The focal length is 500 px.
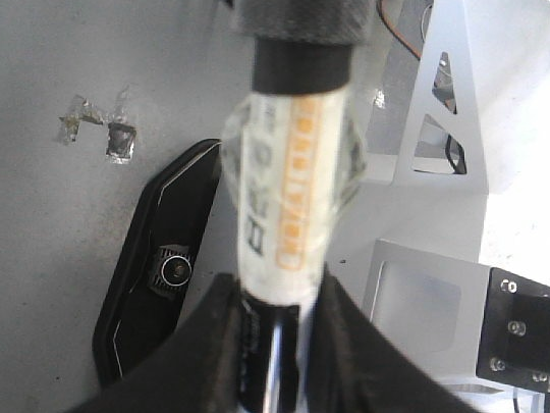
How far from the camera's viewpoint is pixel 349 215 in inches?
24.35

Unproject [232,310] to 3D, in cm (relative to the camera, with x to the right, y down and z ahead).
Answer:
(-0.9, 2.1, 10.3)

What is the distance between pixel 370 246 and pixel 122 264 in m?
0.54

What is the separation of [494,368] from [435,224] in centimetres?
20.7

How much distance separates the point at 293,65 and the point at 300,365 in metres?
0.06

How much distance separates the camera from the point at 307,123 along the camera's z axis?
8.4cm

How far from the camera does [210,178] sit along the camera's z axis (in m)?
0.93

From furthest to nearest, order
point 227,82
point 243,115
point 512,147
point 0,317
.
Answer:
point 227,82
point 0,317
point 512,147
point 243,115

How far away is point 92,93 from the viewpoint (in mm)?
965

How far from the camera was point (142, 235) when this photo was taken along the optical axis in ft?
3.08

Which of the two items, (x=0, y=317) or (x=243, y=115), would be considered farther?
(x=0, y=317)

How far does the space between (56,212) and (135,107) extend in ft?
0.83

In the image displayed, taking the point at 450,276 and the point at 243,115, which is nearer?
the point at 243,115

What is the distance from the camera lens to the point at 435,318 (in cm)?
47.9

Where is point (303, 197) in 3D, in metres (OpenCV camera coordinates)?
(0.005, -0.002, 0.089)

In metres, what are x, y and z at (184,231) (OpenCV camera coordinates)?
(-0.163, 0.046, 0.907)

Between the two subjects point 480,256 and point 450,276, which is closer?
point 450,276

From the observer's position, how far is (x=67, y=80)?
3.099 feet

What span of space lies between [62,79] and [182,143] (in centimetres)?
25.2

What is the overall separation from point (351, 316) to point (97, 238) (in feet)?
3.04

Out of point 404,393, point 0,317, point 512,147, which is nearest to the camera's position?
point 404,393

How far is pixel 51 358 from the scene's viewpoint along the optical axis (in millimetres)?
907

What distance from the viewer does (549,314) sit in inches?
12.61
